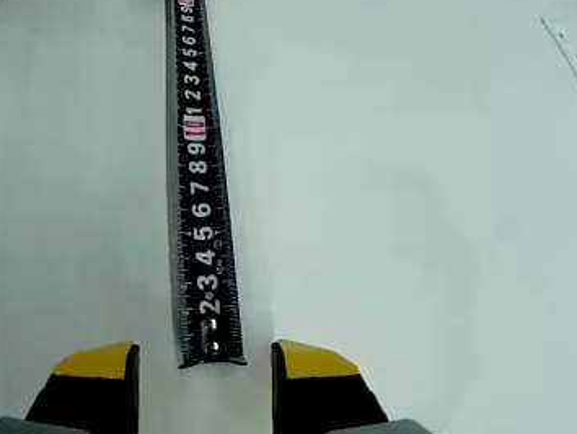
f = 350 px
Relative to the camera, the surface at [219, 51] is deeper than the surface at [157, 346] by 4.6 cm.
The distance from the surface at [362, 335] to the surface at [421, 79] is 15.6 cm.
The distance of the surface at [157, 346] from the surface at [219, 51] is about 15.9 cm.
